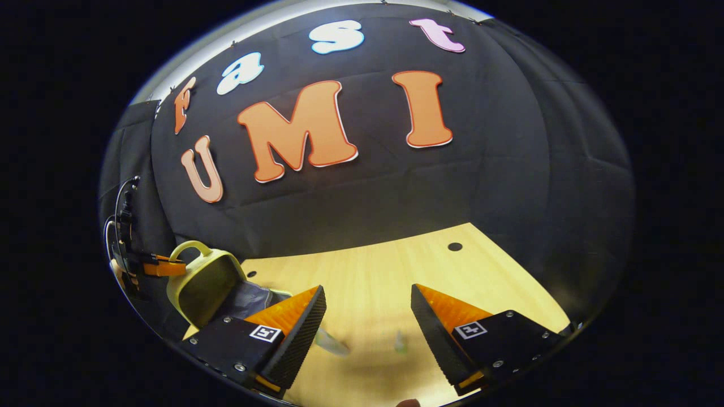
- depth from camera for point x=373, y=147
[millimetres]
- roughly 506 millimetres
- What's the depth of point x=319, y=77 in this frame, in millimetres?
- roughly 381 millimetres
- Less than 500 millimetres from the camera: is that where point x=396, y=339 is? Yes or no?
- yes
